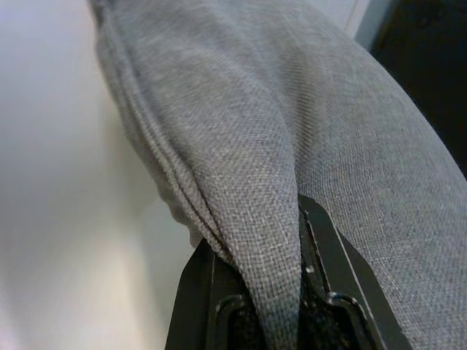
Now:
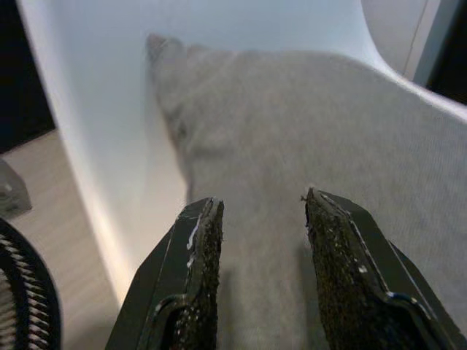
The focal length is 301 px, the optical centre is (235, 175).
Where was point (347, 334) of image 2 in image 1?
on the gripper
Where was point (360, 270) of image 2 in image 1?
on the gripper
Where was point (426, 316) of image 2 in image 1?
on the gripper
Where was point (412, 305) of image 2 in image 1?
on the gripper
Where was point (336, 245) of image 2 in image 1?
on the gripper
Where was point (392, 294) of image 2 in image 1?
on the gripper
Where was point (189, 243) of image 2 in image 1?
on the gripper
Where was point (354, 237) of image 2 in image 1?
on the gripper
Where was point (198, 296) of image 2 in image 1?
on the gripper
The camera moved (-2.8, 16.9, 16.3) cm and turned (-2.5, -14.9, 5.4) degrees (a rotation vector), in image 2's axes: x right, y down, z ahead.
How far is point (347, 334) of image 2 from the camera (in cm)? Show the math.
In image 1: it moves with the camera, so can't triangulate
Depth ≈ 7.3 cm
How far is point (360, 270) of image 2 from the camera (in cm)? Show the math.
In image 1: it moves with the camera, so can't triangulate
Depth ≈ 6.7 cm
